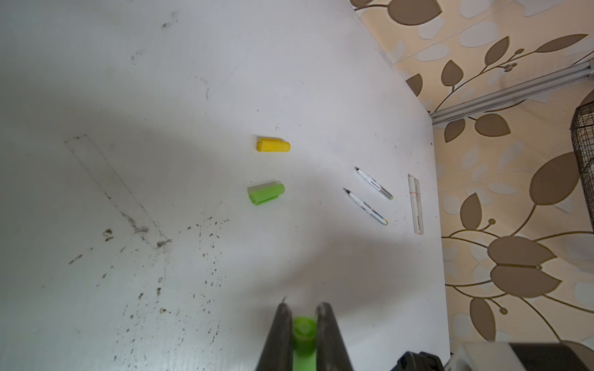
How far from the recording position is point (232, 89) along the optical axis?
0.757 feet

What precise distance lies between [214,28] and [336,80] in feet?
0.683

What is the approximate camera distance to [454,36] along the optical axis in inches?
20.66

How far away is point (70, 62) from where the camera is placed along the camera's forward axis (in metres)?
0.150

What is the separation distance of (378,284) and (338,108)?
0.948ft

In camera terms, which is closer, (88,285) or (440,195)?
(88,285)

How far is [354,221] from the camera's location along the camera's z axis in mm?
353

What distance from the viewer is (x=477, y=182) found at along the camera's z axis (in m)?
0.697

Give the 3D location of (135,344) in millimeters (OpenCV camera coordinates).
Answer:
(-109, 100, 152)

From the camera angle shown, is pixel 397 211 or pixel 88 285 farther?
pixel 397 211

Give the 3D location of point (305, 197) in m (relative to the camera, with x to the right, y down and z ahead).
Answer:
(0.012, 0.015, 0.284)

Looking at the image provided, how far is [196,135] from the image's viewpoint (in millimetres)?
199

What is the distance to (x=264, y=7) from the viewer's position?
27.8 cm

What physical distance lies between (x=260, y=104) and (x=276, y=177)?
0.255 feet

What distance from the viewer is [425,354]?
0.536ft

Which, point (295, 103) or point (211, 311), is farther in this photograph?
point (295, 103)

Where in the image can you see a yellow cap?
[272, 144]

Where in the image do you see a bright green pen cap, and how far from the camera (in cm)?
(304, 331), 9.2 cm

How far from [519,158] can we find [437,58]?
377 mm
